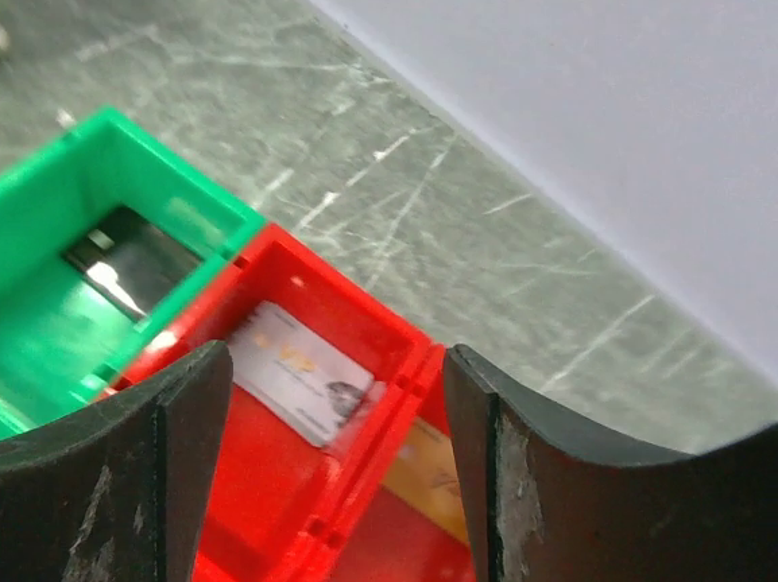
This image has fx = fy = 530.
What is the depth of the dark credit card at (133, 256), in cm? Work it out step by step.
Actual size: about 5.8 cm
Endpoints: (99, 291), (160, 230)
Apparent size = sqrt((160 - 99)^2 + (291 - 230)^2) = 86 px
Distance from the camera = focal length * actual size / apparent size = 530 * 5.8 / 86 = 35.7 cm
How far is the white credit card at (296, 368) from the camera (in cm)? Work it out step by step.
Actual size: about 5.6 cm
Endpoints: (268, 407), (319, 337)
Apparent size = sqrt((319 - 268)^2 + (407 - 337)^2) = 87 px
Distance from the camera = focal length * actual size / apparent size = 530 * 5.6 / 87 = 34.1 cm
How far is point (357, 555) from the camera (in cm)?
31.6
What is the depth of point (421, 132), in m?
0.504
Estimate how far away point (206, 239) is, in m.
0.348
